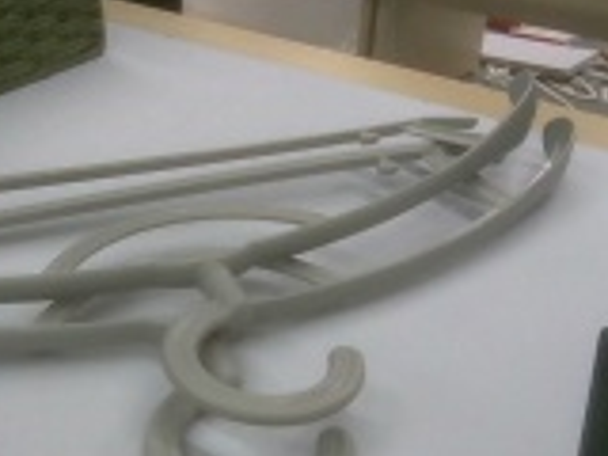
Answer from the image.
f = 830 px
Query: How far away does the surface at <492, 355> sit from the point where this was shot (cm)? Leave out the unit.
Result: 30.3
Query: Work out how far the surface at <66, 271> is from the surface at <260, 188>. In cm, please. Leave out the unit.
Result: 12.7
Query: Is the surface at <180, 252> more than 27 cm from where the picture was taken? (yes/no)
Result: Yes.
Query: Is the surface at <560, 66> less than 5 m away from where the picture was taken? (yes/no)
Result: Yes.
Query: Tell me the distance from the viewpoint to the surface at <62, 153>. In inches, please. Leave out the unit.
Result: 16.7
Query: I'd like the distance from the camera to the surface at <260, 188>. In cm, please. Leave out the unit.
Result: 40.5
